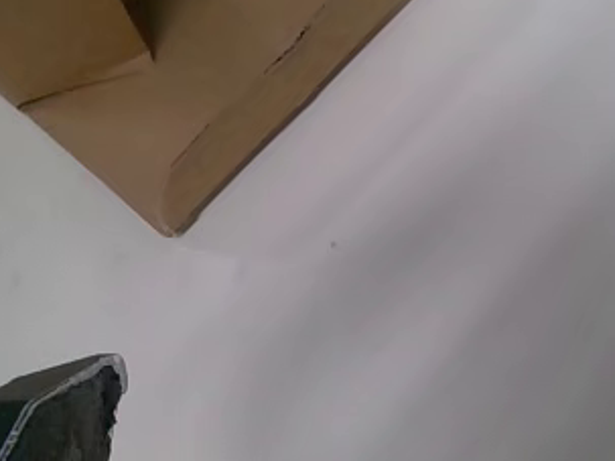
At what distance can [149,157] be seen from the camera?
19.5 centimetres

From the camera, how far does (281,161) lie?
0.181 m

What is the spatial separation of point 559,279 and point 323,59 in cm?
7.8

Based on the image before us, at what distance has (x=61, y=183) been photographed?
19.7cm

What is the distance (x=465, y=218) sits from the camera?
0.161 m

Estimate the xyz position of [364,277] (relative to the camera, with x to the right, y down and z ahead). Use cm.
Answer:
(1.2, 1.0, 16.0)

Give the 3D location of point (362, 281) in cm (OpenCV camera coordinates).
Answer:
(1.1, 1.1, 16.0)

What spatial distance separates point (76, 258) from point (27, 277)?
1.2 centimetres

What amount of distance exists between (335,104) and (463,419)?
0.081 meters

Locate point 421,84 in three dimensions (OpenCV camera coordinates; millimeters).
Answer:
(26, -32, 182)

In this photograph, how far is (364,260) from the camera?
16.2cm

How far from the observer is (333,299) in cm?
15.9

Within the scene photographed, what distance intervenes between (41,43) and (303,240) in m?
0.084

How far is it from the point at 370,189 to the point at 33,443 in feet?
0.360

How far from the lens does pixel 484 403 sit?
0.139 m

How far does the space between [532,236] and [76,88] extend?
0.413 feet

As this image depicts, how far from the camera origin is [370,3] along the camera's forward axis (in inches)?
7.55

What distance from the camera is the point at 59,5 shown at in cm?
19.3

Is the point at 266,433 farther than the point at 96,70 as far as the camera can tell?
No
